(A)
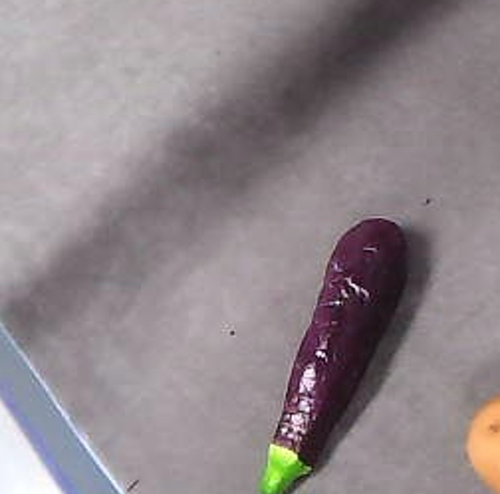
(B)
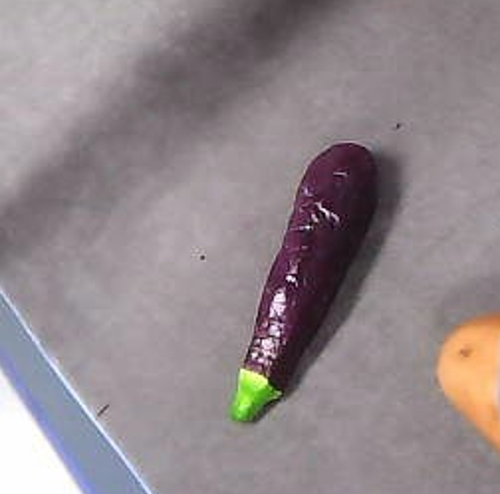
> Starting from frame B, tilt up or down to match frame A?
up
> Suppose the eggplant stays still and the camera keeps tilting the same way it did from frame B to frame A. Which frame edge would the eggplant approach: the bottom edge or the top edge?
the bottom edge
